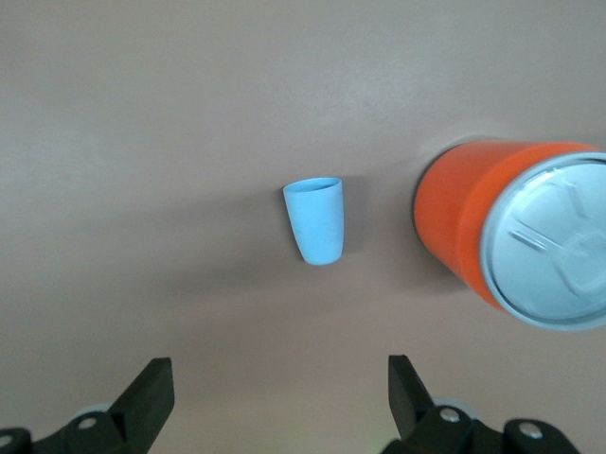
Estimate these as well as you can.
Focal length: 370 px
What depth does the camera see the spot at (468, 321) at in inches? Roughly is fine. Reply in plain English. From the viewpoint of this photo, the spot at (468, 321) is 22 in away.
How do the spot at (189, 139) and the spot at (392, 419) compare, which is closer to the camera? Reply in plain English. The nearer to the camera, of the spot at (189, 139) and the spot at (392, 419), is the spot at (189, 139).
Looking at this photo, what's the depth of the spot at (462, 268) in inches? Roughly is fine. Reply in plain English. By my estimate, the spot at (462, 268) is 15 in from the camera.
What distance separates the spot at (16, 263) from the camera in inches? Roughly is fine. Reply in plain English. The depth of the spot at (16, 263) is 22 in.
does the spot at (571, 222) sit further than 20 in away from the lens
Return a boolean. False
